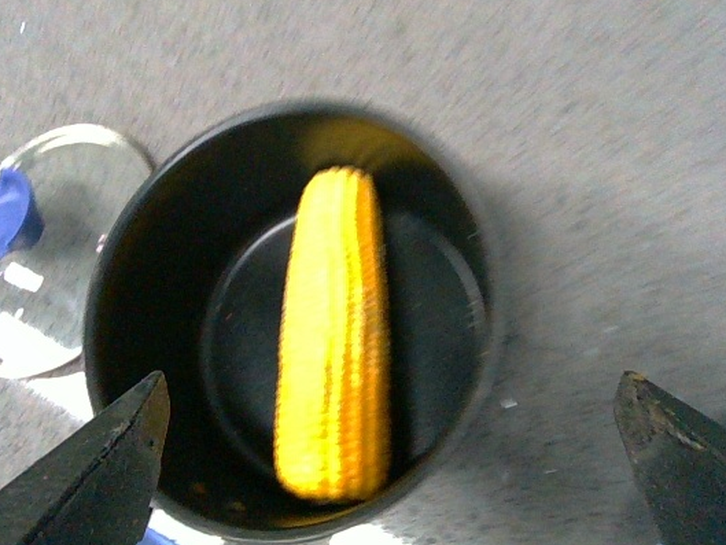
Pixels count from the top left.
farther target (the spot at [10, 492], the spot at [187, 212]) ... the spot at [187, 212]
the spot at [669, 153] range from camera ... 26.7cm
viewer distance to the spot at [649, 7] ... 29.0cm
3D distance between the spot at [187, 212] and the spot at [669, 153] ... 23.1cm
